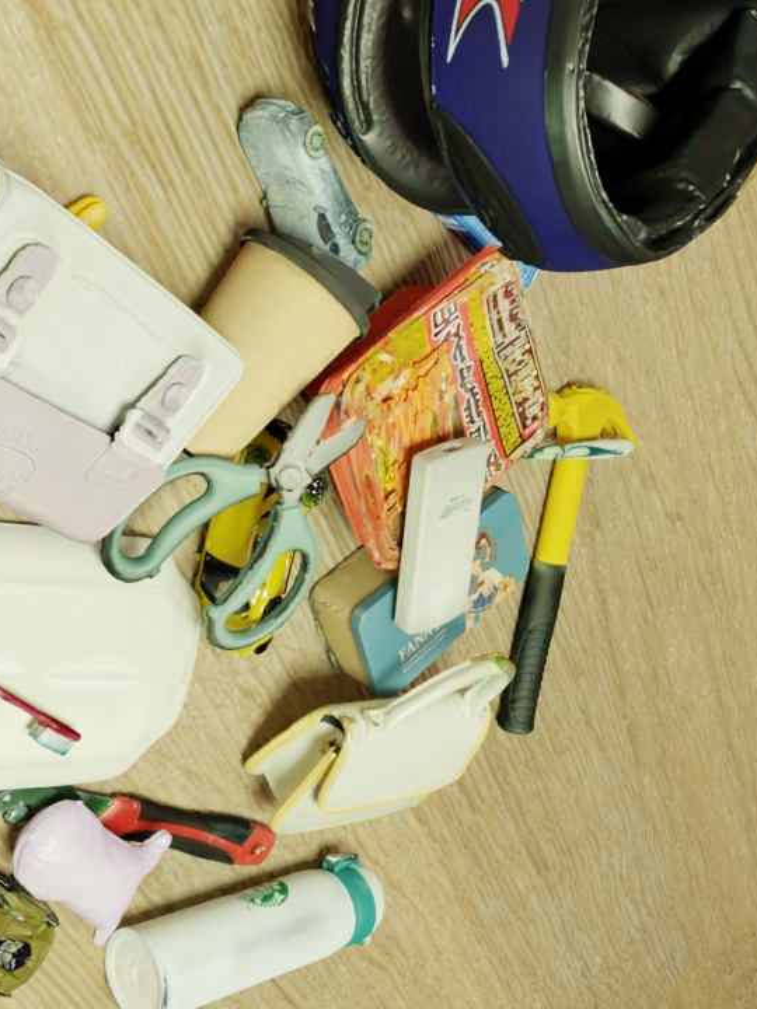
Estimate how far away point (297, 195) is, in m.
0.739
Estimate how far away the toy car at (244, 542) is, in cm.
80.4
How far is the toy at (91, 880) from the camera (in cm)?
79.8
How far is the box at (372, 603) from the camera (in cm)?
93.4
